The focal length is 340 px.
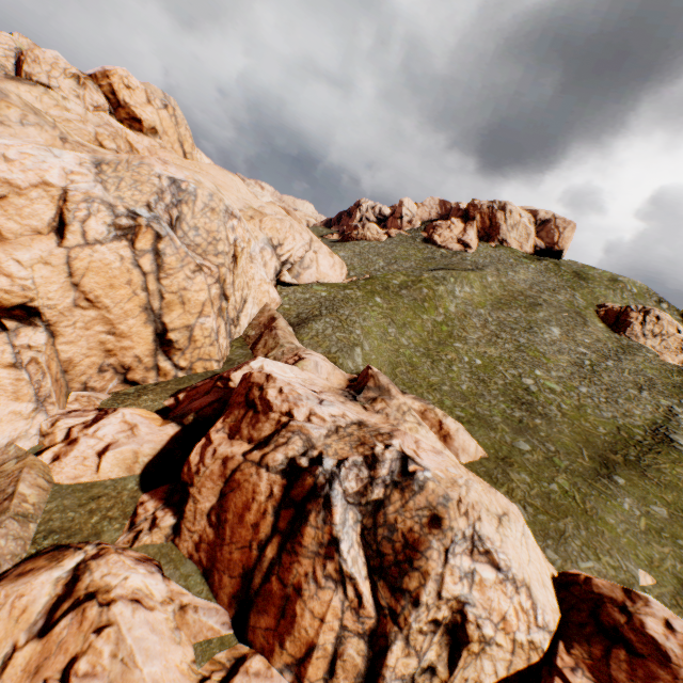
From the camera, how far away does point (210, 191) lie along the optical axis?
1053 inches

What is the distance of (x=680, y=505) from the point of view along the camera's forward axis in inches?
931

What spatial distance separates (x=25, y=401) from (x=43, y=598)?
36.3 feet

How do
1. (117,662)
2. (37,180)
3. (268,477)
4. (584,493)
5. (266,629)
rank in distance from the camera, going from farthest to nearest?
(584,493) → (37,180) → (268,477) → (266,629) → (117,662)

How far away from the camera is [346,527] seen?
12891mm

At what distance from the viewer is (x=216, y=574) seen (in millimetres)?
13656

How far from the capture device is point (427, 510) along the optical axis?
1320 centimetres

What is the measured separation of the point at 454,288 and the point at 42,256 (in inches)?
1952

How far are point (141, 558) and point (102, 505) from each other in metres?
3.97

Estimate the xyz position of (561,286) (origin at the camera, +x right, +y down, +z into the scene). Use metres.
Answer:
(44.85, -11.19, 69.50)

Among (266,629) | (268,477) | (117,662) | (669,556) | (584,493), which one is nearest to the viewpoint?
(117,662)

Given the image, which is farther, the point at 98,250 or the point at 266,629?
the point at 98,250

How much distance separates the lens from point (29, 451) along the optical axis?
55.3 ft

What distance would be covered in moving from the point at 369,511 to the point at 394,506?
1045 mm

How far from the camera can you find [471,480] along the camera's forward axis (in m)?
15.5

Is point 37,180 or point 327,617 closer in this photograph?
point 327,617

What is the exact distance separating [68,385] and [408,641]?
75.7 ft

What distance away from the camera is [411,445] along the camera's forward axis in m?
15.9

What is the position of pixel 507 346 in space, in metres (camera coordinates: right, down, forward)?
(22.22, 0.64, 45.72)

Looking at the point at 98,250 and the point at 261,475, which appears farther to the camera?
the point at 98,250

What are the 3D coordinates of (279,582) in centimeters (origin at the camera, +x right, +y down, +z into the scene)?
(-227, 875, 1241)

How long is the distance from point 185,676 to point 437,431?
65.0ft

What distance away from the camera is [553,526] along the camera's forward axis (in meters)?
20.4
